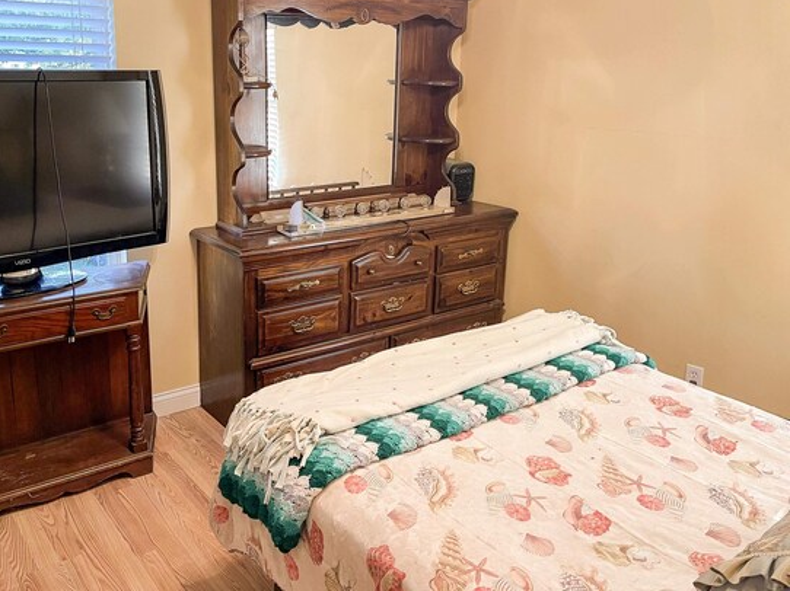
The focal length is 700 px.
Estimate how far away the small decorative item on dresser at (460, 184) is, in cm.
386.3
